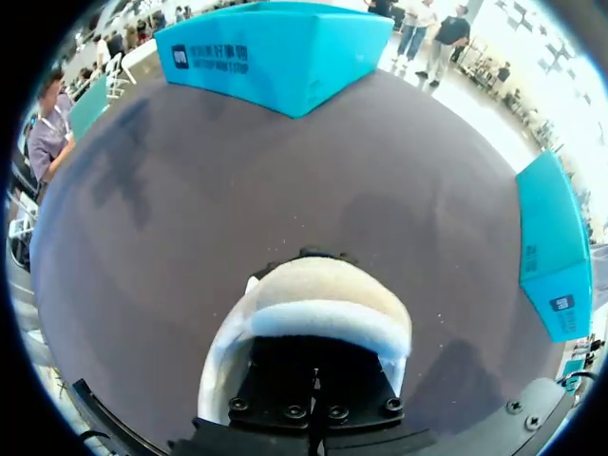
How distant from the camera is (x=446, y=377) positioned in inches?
5.30

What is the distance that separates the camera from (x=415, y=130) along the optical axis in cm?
24.9

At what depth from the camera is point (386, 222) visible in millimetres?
184

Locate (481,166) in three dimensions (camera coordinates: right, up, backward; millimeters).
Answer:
(295, 120, -255)

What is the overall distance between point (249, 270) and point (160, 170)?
16.8 centimetres

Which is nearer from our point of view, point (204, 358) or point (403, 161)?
point (204, 358)

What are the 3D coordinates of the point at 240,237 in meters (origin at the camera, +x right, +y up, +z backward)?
(-0.065, -0.004, -0.161)

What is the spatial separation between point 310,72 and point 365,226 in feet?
0.561

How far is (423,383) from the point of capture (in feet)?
0.434

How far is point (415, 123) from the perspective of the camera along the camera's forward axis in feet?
0.845

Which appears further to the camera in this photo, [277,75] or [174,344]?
[277,75]

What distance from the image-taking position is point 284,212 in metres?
0.174

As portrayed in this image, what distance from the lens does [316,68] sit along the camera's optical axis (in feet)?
0.535

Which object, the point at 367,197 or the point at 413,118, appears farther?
the point at 413,118

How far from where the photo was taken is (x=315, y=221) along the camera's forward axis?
17.5cm

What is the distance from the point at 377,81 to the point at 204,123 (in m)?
0.322

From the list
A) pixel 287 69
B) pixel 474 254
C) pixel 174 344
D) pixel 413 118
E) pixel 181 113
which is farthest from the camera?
pixel 413 118

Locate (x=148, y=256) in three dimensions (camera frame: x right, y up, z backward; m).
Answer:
(-0.163, -0.022, -0.141)

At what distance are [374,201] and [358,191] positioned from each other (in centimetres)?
1.9

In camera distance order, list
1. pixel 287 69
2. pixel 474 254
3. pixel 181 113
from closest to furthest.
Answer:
pixel 287 69 < pixel 474 254 < pixel 181 113

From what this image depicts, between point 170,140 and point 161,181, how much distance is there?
71 mm

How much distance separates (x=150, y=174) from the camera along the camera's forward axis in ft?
0.559

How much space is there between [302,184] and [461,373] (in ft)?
0.889
